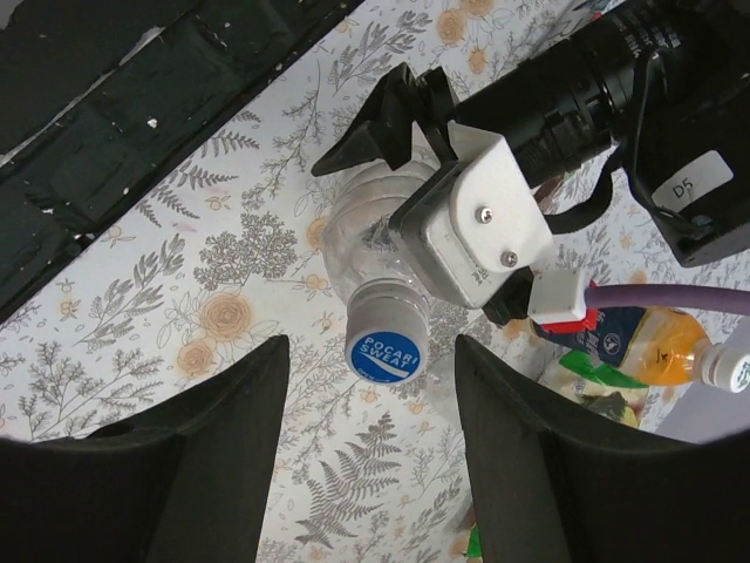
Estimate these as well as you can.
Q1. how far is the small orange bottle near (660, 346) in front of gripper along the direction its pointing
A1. 0.11m

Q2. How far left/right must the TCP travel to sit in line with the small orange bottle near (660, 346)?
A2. right: 0.22m

